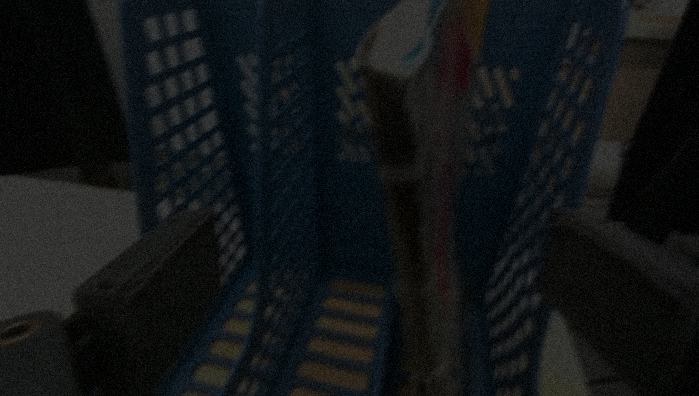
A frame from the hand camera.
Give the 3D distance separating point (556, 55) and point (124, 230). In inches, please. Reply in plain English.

The real-world distance between point (556, 55) and point (124, 230) is approximately 19.0 inches.

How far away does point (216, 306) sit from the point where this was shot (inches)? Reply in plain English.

Point (216, 306) sits 13.2 inches from the camera.

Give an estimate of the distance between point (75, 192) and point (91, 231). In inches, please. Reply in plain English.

The actual distance between point (75, 192) and point (91, 231) is close to 4.7 inches.

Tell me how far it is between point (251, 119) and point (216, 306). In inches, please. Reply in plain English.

The distance of point (251, 119) from point (216, 306) is about 6.9 inches.

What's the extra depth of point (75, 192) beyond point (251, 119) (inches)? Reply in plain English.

The distance from the camera to point (75, 192) minus the distance to point (251, 119) comes out to 8.2 inches.

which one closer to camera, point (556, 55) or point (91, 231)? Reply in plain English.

Of point (556, 55) and point (91, 231), the lower depth value goes to point (556, 55).

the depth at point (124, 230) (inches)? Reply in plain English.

The camera sees point (124, 230) at a depth of 17.5 inches.

